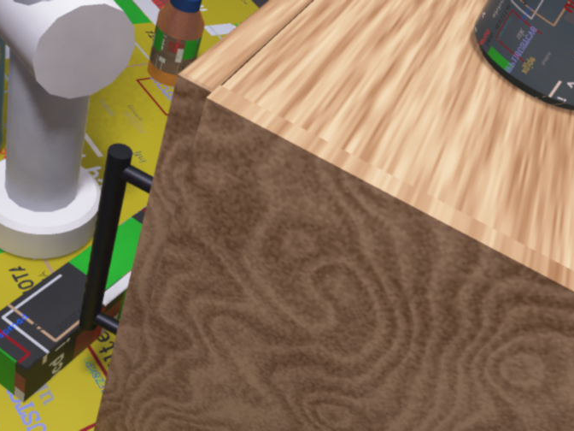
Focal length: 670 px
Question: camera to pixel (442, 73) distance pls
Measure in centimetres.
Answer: Approximately 29.8 centimeters.

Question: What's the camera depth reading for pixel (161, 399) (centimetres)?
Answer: The depth is 35.0 centimeters.

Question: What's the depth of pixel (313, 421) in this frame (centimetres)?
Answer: 31.2 centimeters.

